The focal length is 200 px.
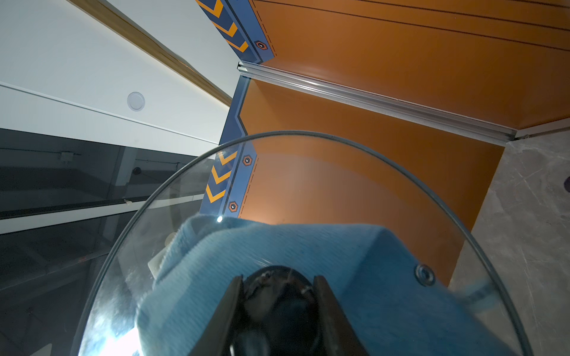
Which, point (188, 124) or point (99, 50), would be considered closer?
point (99, 50)

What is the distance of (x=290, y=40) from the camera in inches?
22.12

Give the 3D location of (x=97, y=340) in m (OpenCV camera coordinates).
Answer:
(-0.105, 0.090, 0.116)

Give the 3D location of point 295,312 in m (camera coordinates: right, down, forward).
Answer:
(0.006, 0.046, 0.071)

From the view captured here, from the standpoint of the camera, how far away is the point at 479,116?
1.946 feet

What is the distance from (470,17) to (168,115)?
2.055m

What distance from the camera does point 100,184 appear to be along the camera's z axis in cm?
201.6

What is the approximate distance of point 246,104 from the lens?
2.776 ft

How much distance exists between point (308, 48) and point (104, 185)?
7.760 feet

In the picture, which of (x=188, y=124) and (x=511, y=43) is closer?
(x=511, y=43)

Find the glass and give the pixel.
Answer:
[308, 173]

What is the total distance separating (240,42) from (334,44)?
0.339 m

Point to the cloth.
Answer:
[354,252]

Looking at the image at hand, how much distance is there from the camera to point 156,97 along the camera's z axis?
5.528 ft

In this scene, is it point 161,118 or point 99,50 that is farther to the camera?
point 161,118

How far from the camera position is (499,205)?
0.536 m

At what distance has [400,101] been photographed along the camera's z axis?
2.192 feet

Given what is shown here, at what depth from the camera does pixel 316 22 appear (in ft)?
1.516

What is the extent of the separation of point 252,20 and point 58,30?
4.124ft
